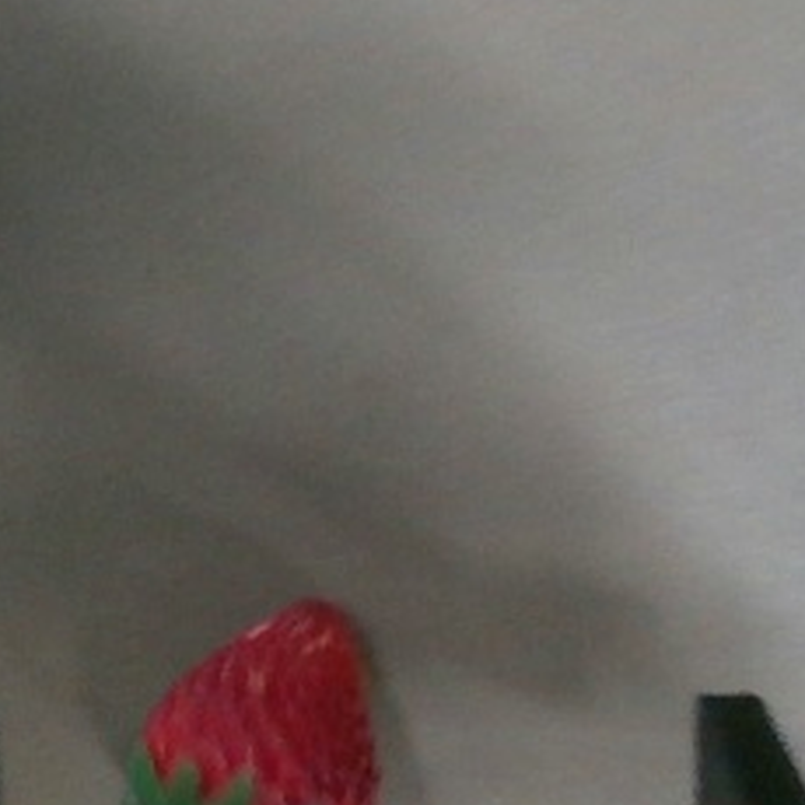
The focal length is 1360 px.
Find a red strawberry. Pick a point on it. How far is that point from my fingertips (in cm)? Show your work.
Where the fingertips would meet: pixel (346, 736), depth ≈ 16.4 cm
Red strawberry: pixel (253, 796), depth ≈ 15.8 cm
Forward = object depth - fingertip depth = 15.8 - 16.4 = -0.6 cm
Right of the fingertips ≈ -1.1 cm
Down from the fingertips ≈ 0.5 cm
Total distance = √(forward² + right² + down²) = √((-0.6)² + (-1.1)² + 0.5²) = 1.3 cm
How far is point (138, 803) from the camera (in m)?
0.163
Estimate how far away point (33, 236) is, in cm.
18.3
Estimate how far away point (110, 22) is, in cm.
18.4
